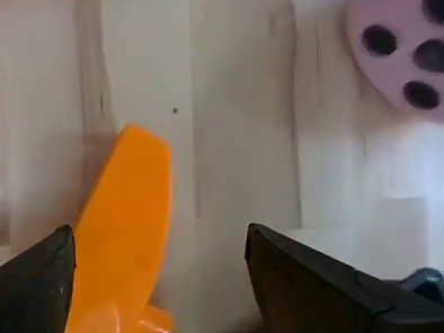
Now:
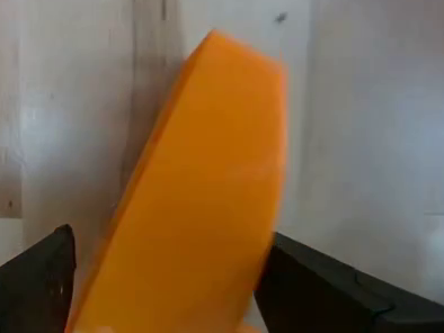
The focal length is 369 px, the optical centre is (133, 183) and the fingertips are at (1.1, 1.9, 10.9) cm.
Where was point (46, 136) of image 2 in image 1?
[26, 188]
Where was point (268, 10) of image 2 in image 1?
[166, 106]
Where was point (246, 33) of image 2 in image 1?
[154, 119]
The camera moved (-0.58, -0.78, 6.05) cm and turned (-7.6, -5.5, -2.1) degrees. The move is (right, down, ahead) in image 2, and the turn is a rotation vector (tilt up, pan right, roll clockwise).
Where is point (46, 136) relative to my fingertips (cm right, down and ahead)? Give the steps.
In image 1: (26, 188)
Lens distortion: small
Corrected for the turn = (26, 188) rotated by (7.6, 5.5, 2.1) degrees = (64, 136)
Disparity in x = 64 - 46 = 18 px
Pixels from centre = 64 - 133 = -69 px
Depth = (focal length * move right - pixels from centre * move ahead) / disparity = (369 * (-0.58) - (-69) * 6.05) / 18 = (-214.02 - (-417.45)) / 18 = 203.43 / 18 = 11.3 cm
Right of the camera = (x - centre x) * depth / focal length = (46 - 133) * 11.3 / 369 = -2.7 cm
Down from the camera = (y - centre y) * depth / focal length = (136 - 183) * 11.3 / 369 = -1.4 cm
Offset = (right, down, depth) - fingertips = (-2.7, -1.4, 11.3) - (1.1, 1.9, 10.9) = (-3.8, -3.3, 0.4) cm
Would closing now pinch that exact spot? no
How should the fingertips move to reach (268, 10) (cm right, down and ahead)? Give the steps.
In image 1: (166, 106)
Lens distortion: small
Corrected for the turn = (166, 106) rotated by (7.6, 5.5, 2.1) degrees = (208, 54)
Disparity in x = 208 - 268 = -60 px
Pixels from centre = 208 - 133 = 75 px
Depth = (focal length * move right - pixels from centre * move ahead) / disparity = (369 * (-0.58) - 75 * 6.05) / (-60) = (-214.02 - 453.75) / (-60) = -667.77 / (-60) = 11.1 cm
Right of the camera = (x - centre x) * depth / focal length = (268 - 133) * 11.1 / 369 = 4.1 cm
Down from the camera = (y - centre y) * depth / focal length = (10 - 183) * 11.1 / 369 = -5.2 cm
Offset = (right, down, depth) - fingertips = (4.1, -5.2, 11.1) - (1.1, 1.9, 10.9) = (3.0, -7.1, 0.2) cm
Would closing now pinch that exact spot? no
